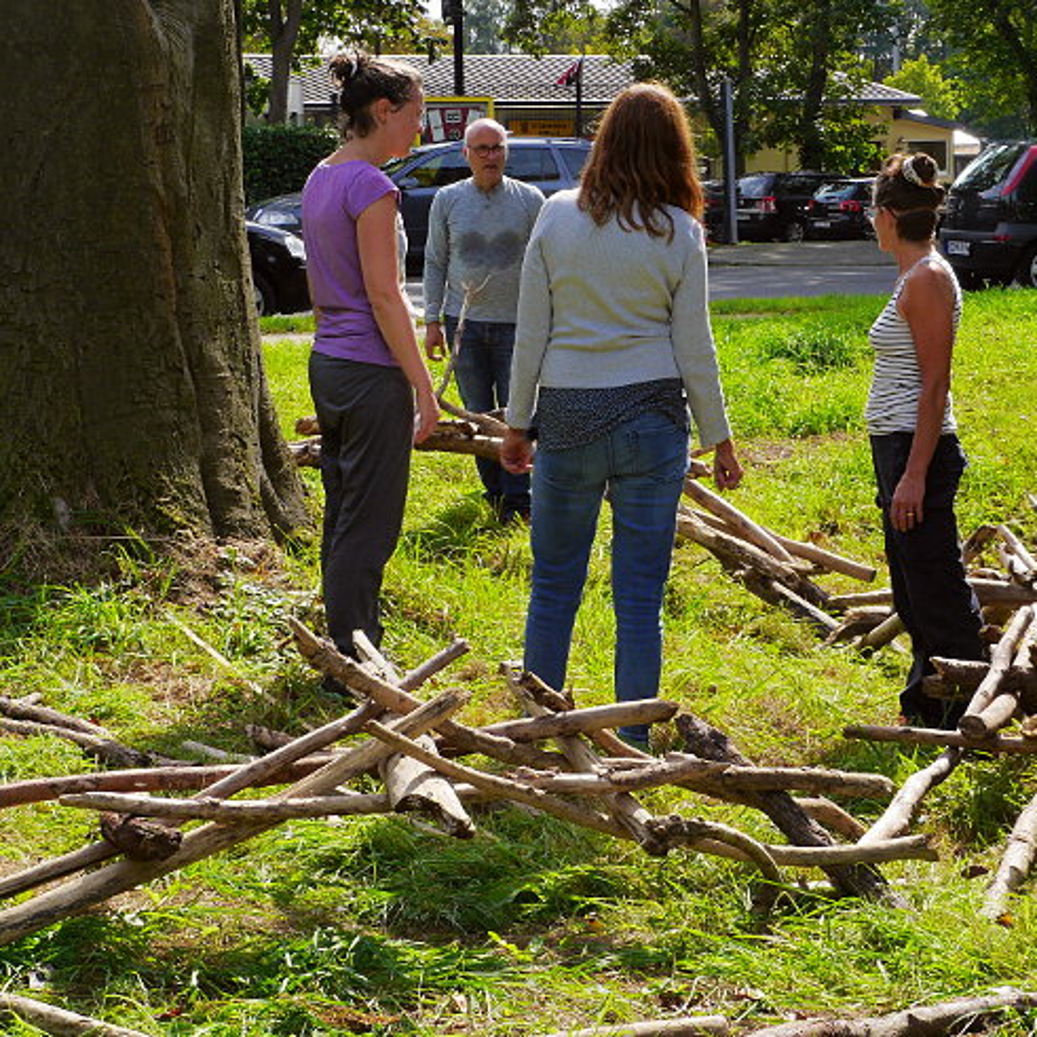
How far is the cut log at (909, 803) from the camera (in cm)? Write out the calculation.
Endpoints: (950, 750), (875, 844)
True size ≈ 31.7 cm
Size in pixels = √((950 − 875)² + (844 − 750)²) = 120 px
Focal length ≈ 1800 px
Depth = focal length × true size / size in pixels = 1800 × 31.7 / 120 = 475.5 cm
